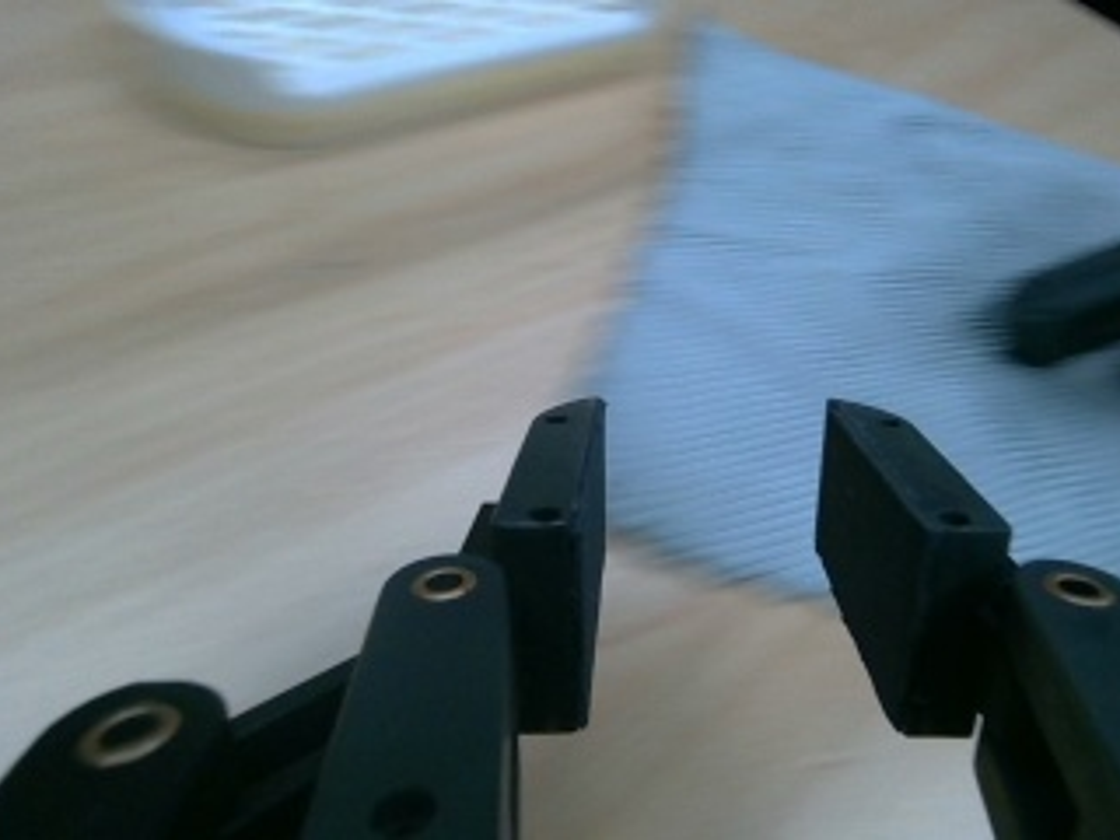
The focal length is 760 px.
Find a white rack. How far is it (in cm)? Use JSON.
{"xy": [372, 54], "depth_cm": 21.0}
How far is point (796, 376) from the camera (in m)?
0.20
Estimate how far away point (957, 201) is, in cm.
26.3
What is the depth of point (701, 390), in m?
0.18
